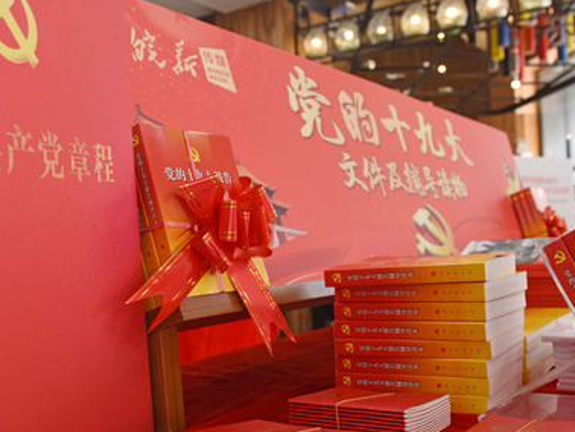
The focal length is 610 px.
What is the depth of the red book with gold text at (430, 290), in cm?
115.5
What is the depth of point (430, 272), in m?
1.167
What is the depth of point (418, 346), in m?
1.163
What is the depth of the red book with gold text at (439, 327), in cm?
116.5
